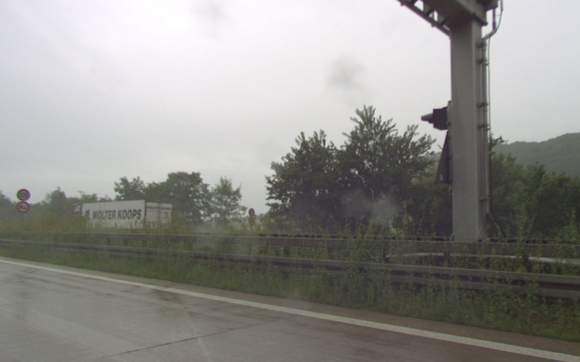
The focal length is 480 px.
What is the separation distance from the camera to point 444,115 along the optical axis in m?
9.02

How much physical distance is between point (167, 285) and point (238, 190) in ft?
164

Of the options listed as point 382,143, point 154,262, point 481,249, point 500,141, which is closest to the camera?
point 481,249

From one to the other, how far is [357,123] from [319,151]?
14.2 feet

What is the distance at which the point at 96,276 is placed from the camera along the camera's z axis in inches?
546

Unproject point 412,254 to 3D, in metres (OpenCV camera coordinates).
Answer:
(2.22, 1.30, 8.39)

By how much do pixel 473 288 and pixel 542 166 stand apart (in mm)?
26592

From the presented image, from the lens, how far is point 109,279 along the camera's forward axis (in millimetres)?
13029

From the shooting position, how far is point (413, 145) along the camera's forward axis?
39.1m

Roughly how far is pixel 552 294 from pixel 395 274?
257 cm

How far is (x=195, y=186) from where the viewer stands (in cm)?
7275

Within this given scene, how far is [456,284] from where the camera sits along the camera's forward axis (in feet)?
23.1

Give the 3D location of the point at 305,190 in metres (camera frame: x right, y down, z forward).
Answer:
(1.47, 0.83, 42.64)

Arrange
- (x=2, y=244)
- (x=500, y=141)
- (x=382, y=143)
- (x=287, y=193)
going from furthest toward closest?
1. (x=287, y=193)
2. (x=382, y=143)
3. (x=500, y=141)
4. (x=2, y=244)

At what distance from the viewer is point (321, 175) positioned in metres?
39.9

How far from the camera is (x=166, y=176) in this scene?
70654 mm

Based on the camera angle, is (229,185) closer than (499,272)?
No

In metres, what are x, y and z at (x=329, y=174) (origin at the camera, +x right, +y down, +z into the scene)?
(3.26, -0.52, 39.18)

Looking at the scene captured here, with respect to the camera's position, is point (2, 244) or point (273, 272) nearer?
point (273, 272)

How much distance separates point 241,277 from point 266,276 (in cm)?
86

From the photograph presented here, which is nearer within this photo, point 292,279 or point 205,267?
point 292,279

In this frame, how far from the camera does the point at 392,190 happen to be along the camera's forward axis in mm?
35623

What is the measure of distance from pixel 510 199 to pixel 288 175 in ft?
59.6
